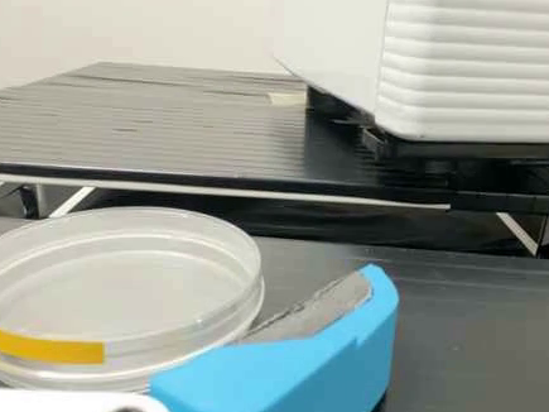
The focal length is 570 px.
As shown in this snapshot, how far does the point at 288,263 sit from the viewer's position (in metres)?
0.24

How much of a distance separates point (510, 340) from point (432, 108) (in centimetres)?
12.5

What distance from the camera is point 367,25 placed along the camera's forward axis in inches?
12.25

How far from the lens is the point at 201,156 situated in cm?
38.8

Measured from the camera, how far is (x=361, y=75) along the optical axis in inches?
12.75

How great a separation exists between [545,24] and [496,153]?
0.226ft

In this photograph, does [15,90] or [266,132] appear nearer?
[266,132]

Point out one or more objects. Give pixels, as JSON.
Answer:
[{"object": "petri dish", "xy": [107, 293]}]

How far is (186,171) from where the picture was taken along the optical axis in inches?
13.82

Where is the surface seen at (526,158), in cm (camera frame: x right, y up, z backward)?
(13.9, 2.6, -30.9)

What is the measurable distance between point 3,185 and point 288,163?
0.33 meters

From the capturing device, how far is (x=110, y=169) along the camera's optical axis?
34.8 centimetres

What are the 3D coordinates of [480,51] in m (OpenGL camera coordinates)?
(0.095, 0.071, -0.261)

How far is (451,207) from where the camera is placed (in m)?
0.35

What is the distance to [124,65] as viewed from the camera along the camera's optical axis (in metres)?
0.82

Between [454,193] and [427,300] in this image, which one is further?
[454,193]

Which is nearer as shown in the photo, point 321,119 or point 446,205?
point 446,205
